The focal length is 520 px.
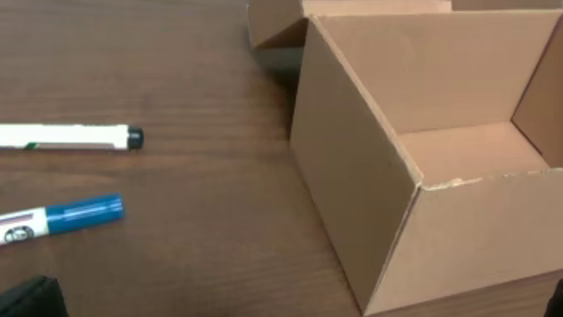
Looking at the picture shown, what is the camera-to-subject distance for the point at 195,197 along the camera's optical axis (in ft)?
1.040

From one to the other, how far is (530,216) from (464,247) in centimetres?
3.3

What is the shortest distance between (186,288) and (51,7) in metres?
0.311

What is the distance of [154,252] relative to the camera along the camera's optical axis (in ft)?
0.937

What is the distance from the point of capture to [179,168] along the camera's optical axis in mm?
332

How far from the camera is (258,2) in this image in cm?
38.6

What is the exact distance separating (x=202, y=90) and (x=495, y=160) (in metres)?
0.223

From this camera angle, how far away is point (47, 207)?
28.0 centimetres

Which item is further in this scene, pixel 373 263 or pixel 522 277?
pixel 522 277

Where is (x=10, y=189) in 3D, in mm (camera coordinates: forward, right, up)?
(305, -155, -17)

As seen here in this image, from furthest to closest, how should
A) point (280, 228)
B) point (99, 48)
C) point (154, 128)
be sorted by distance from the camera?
point (99, 48) > point (154, 128) > point (280, 228)

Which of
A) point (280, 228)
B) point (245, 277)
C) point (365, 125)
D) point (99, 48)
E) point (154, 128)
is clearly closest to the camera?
point (365, 125)

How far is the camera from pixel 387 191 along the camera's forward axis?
225 millimetres

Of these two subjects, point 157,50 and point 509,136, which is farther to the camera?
point 157,50

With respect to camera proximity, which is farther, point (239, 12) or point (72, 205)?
point (239, 12)

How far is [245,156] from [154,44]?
15.1 cm

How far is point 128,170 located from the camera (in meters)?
0.327

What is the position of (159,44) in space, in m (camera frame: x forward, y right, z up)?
(0.433, -0.102, 0.096)

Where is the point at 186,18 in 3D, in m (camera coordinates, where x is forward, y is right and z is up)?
(0.467, -0.086, 0.127)

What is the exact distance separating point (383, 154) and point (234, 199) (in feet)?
0.399

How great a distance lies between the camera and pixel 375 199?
0.238m

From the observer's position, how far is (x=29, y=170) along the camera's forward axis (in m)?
0.316

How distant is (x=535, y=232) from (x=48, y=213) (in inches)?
9.74
